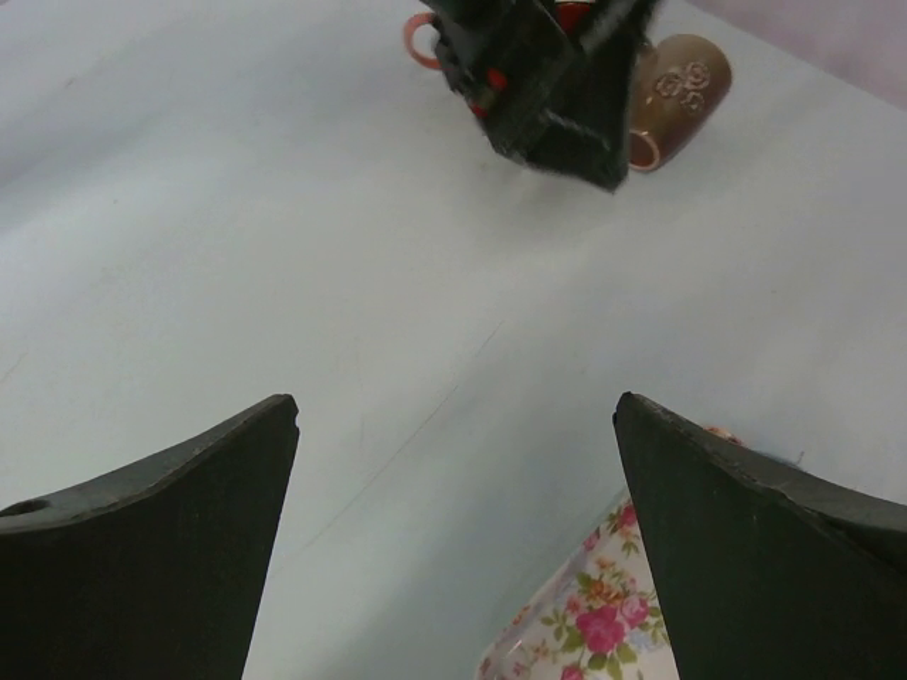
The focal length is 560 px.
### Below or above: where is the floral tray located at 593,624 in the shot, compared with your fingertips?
The floral tray located at 593,624 appears below the fingertips in the shot.

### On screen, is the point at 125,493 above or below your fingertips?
In the image, the point at 125,493 is below the fingertips.

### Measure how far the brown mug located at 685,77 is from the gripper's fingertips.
Estimated at 0.362 m.

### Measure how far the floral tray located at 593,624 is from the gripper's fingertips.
Estimated at 0.224 m.

